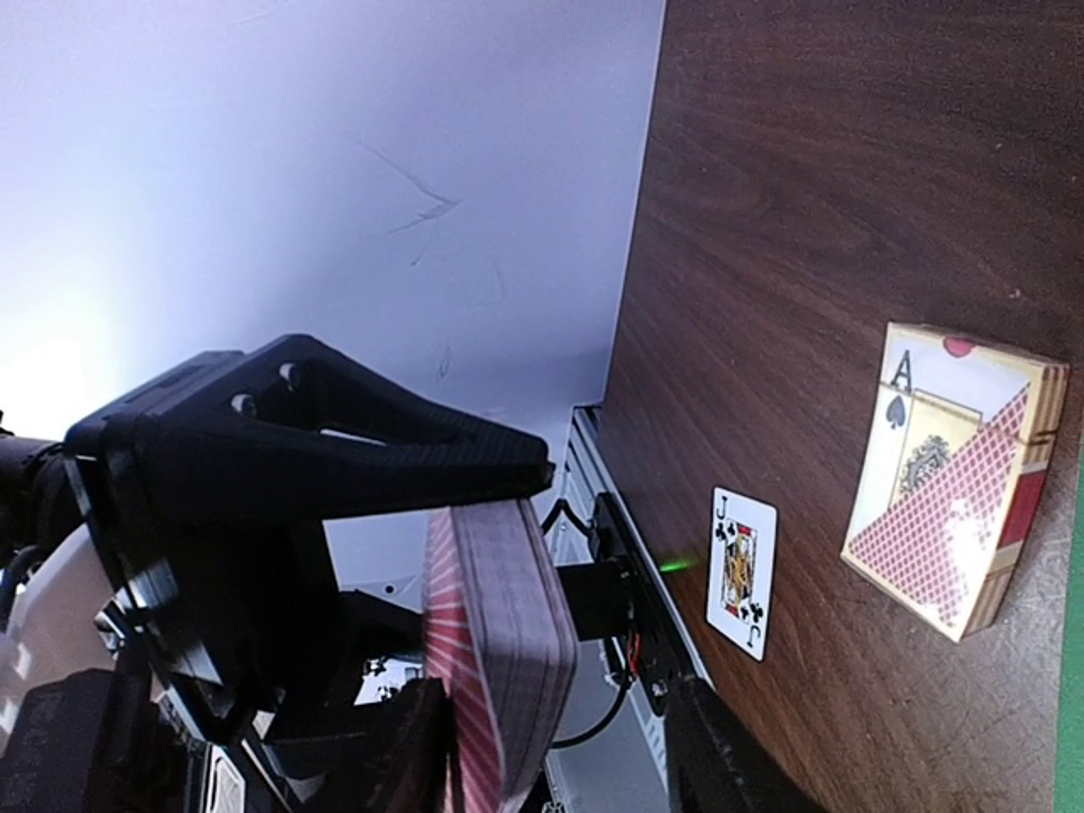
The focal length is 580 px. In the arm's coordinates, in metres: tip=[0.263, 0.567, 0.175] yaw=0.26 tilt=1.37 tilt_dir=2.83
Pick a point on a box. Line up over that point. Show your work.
Box: at (969, 407)
Going straight down, the gripper lands at: (559, 710)
Offset right in the picture ~ -0.013 m, ignoring height (the point only appears right of the landing spot because of the viewpoint)
Offset up in the picture ~ 0.057 m
Picture right, in the arm's axes = (cos(yaw), sin(yaw)) = (cos(0.26), sin(0.26)) = (0.966, 0.257)
Picture up, in the arm's axes = (-sin(yaw), cos(yaw)) = (-0.257, 0.966)
Move = offset right * picture right + offset up * picture up = -0.013 * (0.966, 0.257) + 0.057 * (-0.257, 0.966) = (-0.027, 0.052) m
Goal = tip + move = (0.263, 0.567) + (-0.027, 0.052) = (0.236, 0.619) m
Distance to move = sqrt((-0.027)**2 + 0.052**2) = 0.059 m
Lined up before moving (within 0.02 m)? 0.059 >= 0.02, so no
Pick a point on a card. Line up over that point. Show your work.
Card: at (742, 524)
Going straight down, the gripper lands at: (559, 710)
Offset right in the picture ~ -0.184 m, ignoring height (the point only appears right of the landing spot because of the viewpoint)
Offset up in the picture ~ 0.016 m
Picture right, in the arm's axes = (cos(yaw), sin(yaw)) = (cos(0.26), sin(0.26)) = (0.966, 0.257)
Picture up, in the arm's axes = (-sin(yaw), cos(yaw)) = (-0.257, 0.966)
Move = offset right * picture right + offset up * picture up = -0.184 * (0.966, 0.257) + 0.016 * (-0.257, 0.966) = (-0.182, -0.032) m
Goal = tip + move = (0.263, 0.567) + (-0.182, -0.032) = (0.081, 0.535) m
Distance to move = sqrt((-0.182)**2 + (-0.032)**2) = 0.185 m
Lined up before moving (within 0.02 m)? 0.185 >= 0.02, so no
